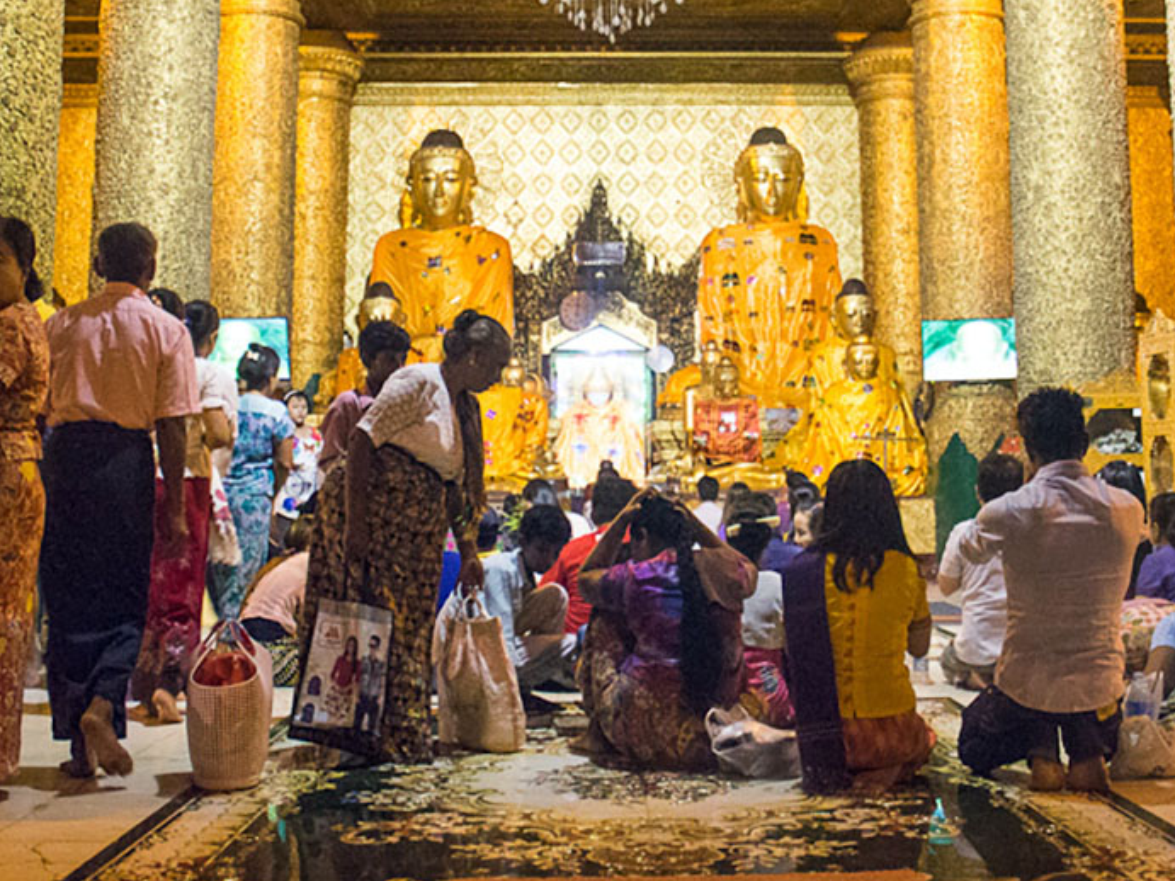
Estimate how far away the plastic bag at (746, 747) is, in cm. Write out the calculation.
Edge pixels: (709, 743), (797, 743)
Physical size: about 25.0 cm
Size in pixels = 797 - 709 = 88 px
Focal length: about 1530 px
Depth = focal length * physical size / size in pixels = 1530 * 25.0 / 88 = 434.7 cm
